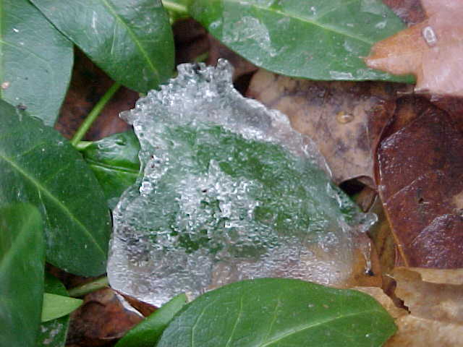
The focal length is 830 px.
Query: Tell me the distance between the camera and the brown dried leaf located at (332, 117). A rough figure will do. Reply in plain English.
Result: Estimated at 16 cm.
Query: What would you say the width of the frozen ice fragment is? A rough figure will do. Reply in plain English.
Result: Somewhere near 4 cm.
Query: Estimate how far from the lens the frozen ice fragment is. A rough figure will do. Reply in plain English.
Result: It's about 15 cm away.
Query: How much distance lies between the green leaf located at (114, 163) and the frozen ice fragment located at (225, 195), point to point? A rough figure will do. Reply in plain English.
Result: Straight line: 2 cm.
